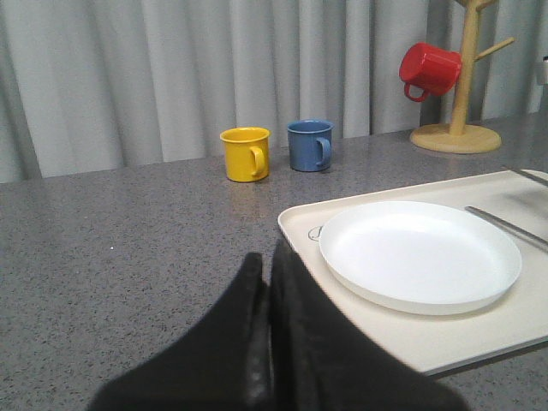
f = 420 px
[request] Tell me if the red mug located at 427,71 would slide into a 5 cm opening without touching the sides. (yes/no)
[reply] No
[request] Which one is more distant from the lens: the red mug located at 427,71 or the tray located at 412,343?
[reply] The red mug
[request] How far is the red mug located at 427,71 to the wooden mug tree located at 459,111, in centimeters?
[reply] Around 12.0 cm
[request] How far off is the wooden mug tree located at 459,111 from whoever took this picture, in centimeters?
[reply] Around 74.4 cm
